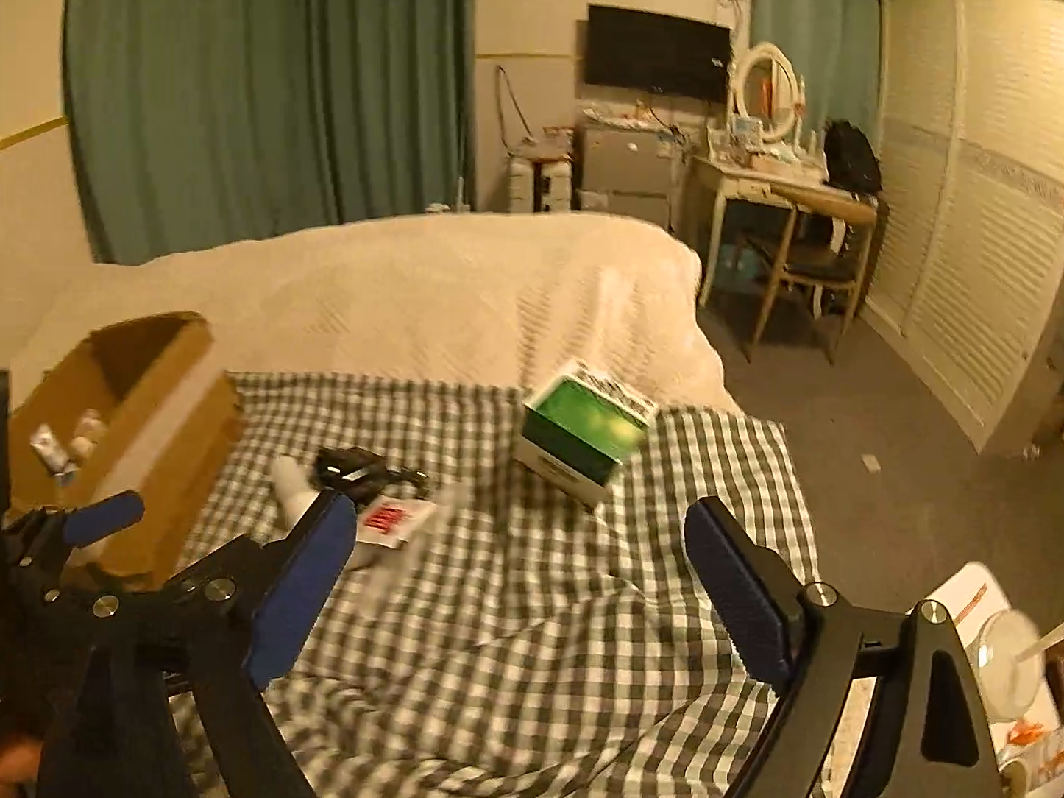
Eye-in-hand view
Camera distance of the box at <586, 421>? 34.7cm
Let's figure out how wide the box at <586, 421> is. 8.8cm
